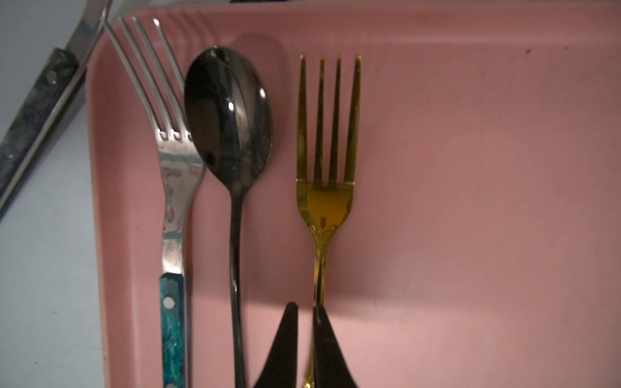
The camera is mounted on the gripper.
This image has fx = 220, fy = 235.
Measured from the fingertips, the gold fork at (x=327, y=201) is 4.6 cm away.
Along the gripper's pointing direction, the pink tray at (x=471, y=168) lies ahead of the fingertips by 2.7 cm.
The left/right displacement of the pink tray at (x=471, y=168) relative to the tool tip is 7.3 cm to the right.
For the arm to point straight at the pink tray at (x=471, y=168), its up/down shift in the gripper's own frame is 5.2 cm up.
